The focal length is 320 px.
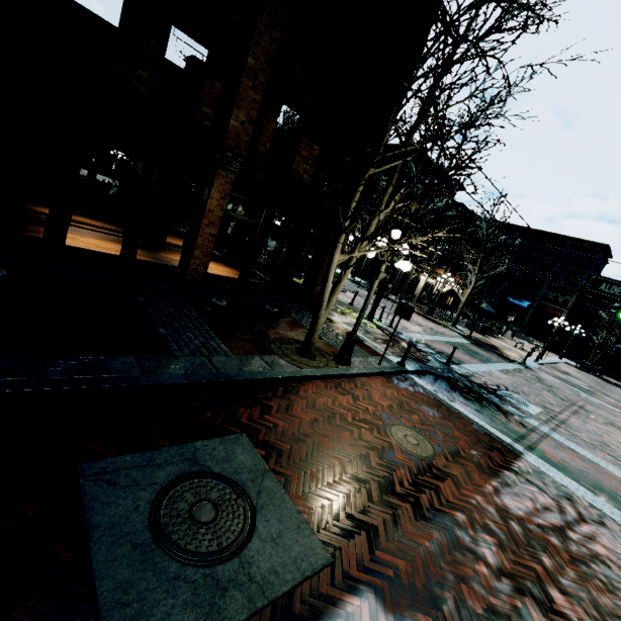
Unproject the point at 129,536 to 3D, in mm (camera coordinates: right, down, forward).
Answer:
(-1629, 2046, 2936)

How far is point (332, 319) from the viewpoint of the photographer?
514 inches

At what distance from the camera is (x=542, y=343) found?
35.7 metres

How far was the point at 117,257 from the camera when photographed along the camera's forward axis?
825cm

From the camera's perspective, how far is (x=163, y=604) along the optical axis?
8.40ft

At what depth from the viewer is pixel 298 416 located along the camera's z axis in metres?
5.78

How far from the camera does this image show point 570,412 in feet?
43.9

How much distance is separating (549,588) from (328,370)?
16.4 feet

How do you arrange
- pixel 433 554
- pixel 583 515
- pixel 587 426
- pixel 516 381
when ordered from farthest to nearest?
pixel 516 381 > pixel 587 426 > pixel 583 515 > pixel 433 554

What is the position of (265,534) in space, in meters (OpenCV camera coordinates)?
(-0.47, 2.37, 3.42)

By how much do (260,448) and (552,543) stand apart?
188 inches

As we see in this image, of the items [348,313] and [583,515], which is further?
[348,313]

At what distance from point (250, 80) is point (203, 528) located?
31.3 ft

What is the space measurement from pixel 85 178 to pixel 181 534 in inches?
1502

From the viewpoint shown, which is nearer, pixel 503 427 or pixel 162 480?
pixel 162 480

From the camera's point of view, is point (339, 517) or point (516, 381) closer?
point (339, 517)

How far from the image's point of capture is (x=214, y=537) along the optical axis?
320 centimetres

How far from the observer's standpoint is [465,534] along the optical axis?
449 centimetres

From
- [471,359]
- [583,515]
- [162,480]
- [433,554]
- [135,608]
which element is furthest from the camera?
[471,359]

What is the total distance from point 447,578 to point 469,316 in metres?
26.2

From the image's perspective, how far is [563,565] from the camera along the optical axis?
461 cm

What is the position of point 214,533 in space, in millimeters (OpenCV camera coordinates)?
(-951, 2230, 3238)

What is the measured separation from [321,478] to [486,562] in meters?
2.34
